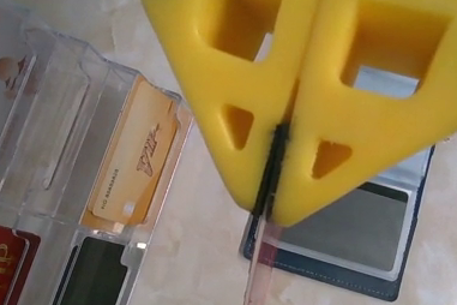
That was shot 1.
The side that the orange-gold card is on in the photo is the left.
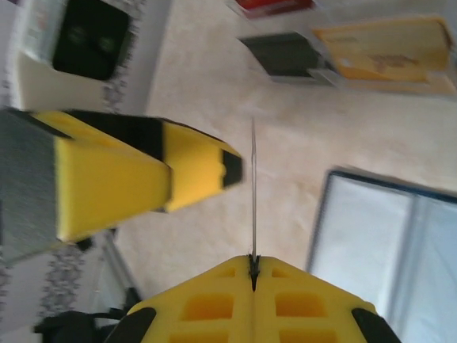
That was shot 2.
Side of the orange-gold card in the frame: right.
